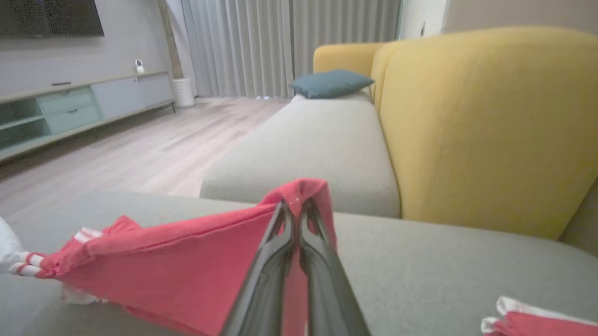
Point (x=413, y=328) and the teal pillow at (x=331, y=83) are 5.1 ft apart.
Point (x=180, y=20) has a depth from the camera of 11.6 ft.
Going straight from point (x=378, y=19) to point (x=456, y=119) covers 10.8 ft.
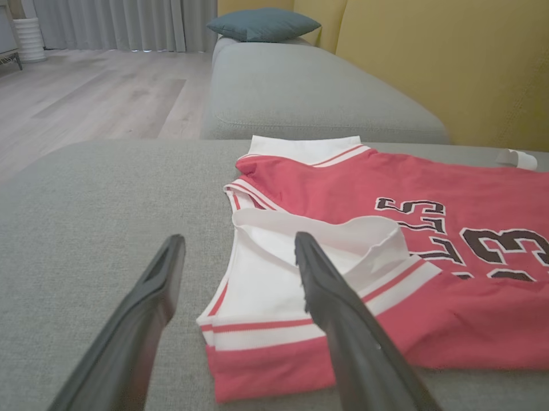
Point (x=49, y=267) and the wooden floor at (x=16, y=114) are 5.8 ft apart.
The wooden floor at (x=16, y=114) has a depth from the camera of 4.4 ft.
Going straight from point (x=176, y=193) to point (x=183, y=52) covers 11.5 ft.
